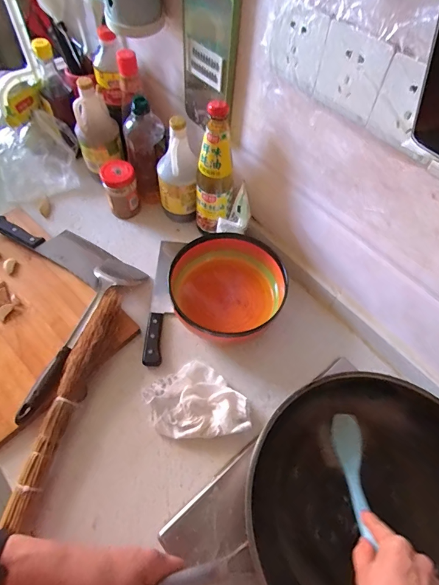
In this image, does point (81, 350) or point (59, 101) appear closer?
point (81, 350)

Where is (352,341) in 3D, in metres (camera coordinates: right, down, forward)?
(0.240, 0.087, 0.660)

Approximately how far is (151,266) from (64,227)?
0.21 metres

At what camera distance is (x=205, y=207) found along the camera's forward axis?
0.71 m

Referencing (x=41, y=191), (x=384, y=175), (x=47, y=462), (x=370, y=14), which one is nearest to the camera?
(x=370, y=14)

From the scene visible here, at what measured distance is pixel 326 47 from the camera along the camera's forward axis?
42.7 centimetres

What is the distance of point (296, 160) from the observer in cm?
56.7

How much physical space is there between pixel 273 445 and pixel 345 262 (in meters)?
0.31

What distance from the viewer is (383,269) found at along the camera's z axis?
559 mm

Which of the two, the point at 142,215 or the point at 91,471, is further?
the point at 142,215

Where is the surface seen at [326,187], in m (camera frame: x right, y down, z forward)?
(0.161, -0.159, 0.550)

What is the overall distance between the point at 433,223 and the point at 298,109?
241mm

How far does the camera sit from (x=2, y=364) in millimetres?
604

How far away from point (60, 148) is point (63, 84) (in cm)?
13.2

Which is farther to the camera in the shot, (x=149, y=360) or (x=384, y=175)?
(x=149, y=360)

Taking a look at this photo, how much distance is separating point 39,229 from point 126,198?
0.18 meters

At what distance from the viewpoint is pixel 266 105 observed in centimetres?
55.6

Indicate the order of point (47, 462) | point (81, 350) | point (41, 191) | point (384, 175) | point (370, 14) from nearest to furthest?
point (370, 14)
point (384, 175)
point (47, 462)
point (81, 350)
point (41, 191)

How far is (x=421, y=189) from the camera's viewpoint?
43.7 centimetres

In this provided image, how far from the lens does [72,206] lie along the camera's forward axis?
814 mm

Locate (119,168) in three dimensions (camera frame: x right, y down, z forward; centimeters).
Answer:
(-19.5, -24.3, 72.1)

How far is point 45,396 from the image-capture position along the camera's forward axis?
56.7 centimetres

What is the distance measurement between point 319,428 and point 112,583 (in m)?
0.30
